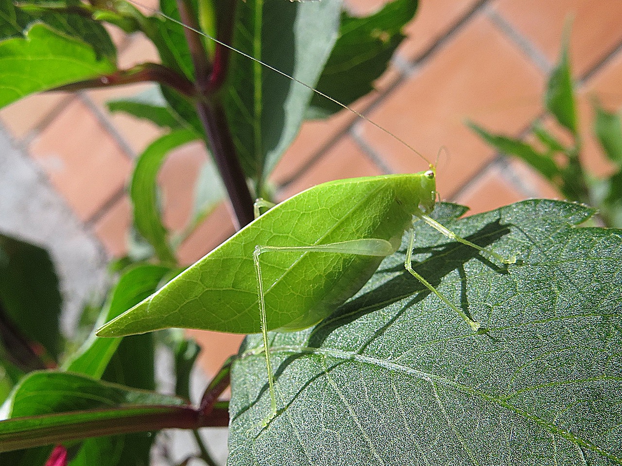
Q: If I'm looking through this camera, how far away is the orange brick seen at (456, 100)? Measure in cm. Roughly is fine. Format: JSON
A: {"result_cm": 102}
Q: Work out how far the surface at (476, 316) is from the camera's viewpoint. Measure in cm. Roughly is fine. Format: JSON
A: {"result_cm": 32}
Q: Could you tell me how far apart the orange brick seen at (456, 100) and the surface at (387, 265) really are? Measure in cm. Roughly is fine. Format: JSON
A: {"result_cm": 66}
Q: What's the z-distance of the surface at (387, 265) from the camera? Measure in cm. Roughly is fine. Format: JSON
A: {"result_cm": 39}
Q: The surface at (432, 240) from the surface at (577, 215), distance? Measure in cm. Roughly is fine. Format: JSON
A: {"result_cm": 6}
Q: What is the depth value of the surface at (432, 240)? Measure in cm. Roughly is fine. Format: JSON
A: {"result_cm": 38}
